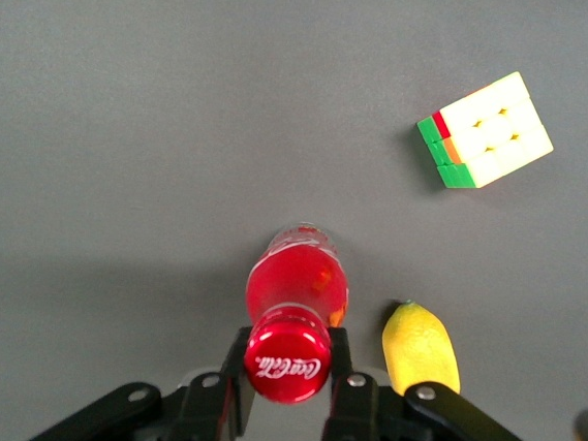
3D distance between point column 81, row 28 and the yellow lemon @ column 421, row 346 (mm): 332
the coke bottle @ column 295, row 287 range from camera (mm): 164
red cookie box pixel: not in this picture
